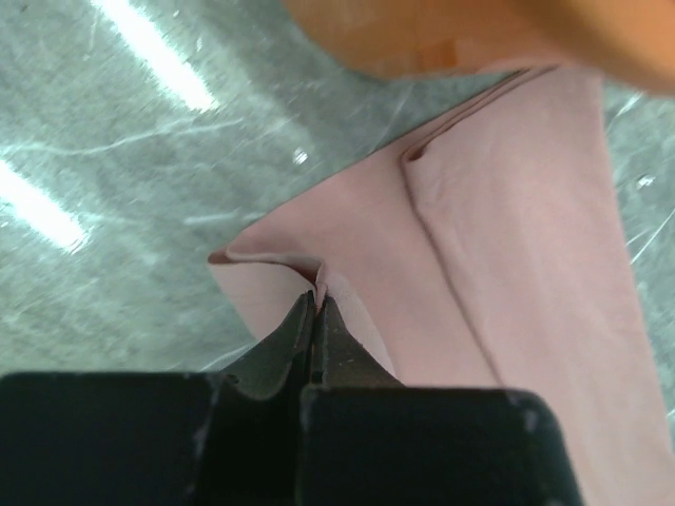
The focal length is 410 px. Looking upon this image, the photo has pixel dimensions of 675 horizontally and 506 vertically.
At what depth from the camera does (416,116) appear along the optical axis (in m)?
0.229

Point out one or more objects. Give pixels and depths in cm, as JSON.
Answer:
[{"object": "pink cloth", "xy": [507, 253], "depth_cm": 27.4}]

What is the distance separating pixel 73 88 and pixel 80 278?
0.286 ft

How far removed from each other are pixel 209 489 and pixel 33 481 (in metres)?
0.014

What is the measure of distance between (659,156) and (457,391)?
13.85 inches

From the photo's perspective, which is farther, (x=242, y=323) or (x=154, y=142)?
(x=242, y=323)

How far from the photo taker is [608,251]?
0.302 m

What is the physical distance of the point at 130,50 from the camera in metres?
0.180

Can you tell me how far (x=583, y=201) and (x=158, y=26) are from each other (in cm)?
27.7

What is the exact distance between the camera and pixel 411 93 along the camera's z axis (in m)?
0.225

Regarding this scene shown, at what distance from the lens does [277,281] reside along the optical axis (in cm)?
22.0

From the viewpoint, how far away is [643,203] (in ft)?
0.988

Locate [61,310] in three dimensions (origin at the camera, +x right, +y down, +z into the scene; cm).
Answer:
(-13.4, 2.7, 20.0)

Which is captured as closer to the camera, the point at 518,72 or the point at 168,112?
the point at 168,112

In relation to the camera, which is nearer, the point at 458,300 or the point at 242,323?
the point at 242,323

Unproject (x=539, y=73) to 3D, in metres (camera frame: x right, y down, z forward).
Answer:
(0.122, -0.110, 0.245)

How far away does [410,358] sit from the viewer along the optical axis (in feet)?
0.895

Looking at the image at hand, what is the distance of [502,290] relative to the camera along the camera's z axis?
0.281m
